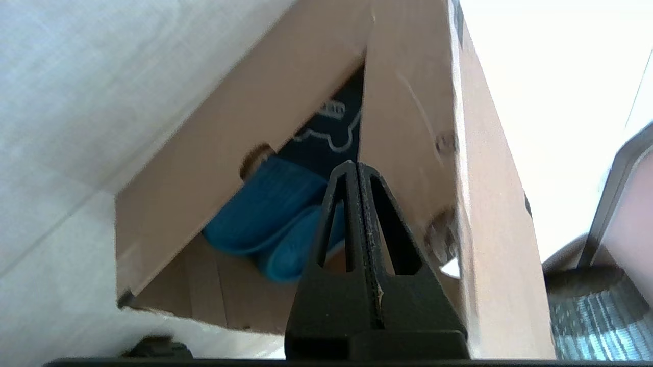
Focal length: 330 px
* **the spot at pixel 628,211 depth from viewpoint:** 84.2cm
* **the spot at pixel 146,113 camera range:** 26.6cm
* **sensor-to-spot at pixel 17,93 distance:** 22.2cm
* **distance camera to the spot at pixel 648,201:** 77.5cm
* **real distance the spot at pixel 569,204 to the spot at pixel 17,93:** 100.2cm
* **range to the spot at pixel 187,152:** 26.1cm
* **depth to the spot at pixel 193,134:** 26.6cm
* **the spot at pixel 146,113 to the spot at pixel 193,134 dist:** 4.2cm
